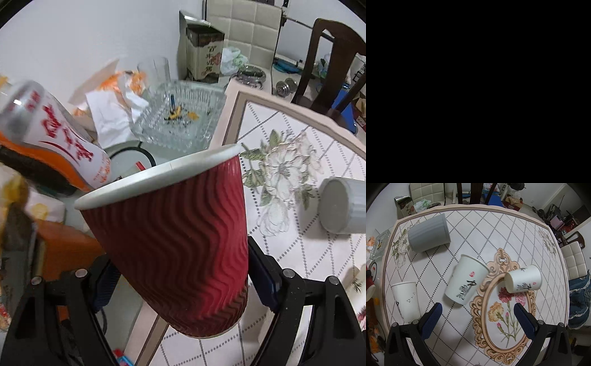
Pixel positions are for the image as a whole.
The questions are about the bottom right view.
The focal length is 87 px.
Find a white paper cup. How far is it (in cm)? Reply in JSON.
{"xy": [466, 280], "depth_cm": 15.6}
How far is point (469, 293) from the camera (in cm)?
16.4
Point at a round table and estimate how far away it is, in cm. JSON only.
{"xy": [528, 232], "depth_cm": 29.4}
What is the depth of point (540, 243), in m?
0.299
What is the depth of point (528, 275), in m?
0.183
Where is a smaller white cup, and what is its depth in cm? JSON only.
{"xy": [523, 279], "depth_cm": 18.1}
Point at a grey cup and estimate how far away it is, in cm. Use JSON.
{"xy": [429, 233], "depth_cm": 15.3}
